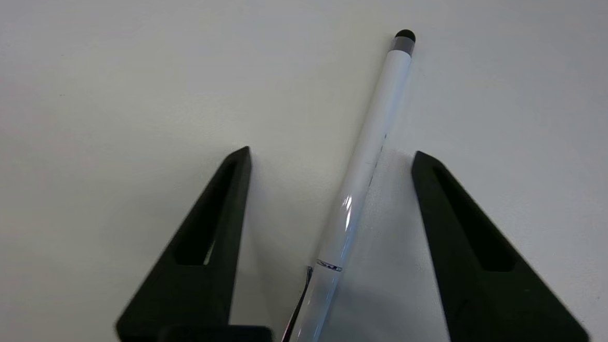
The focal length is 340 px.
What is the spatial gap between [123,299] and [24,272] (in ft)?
0.120

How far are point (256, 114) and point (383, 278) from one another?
7.8 cm

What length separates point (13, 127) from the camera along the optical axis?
0.125 metres

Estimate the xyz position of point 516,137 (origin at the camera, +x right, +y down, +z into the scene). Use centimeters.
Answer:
(8.2, -1.3, 13.1)

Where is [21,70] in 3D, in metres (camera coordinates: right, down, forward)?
(-0.110, -0.039, 0.129)

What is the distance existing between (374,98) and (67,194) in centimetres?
12.1

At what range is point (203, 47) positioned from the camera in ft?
0.434

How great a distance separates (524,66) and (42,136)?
0.620ft

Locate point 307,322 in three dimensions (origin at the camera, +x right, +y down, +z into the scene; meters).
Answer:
(0.001, 0.054, 0.117)

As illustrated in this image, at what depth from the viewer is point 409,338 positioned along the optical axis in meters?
0.120

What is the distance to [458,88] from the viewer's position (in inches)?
5.23

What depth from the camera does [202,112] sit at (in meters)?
0.129

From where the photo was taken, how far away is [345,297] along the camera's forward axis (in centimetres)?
12.1

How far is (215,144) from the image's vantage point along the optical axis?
12.7 cm

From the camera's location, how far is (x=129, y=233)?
12.1 centimetres

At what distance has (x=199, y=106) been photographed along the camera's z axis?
129mm

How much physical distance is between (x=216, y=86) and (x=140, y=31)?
38 mm

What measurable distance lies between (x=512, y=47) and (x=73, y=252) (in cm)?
18.5
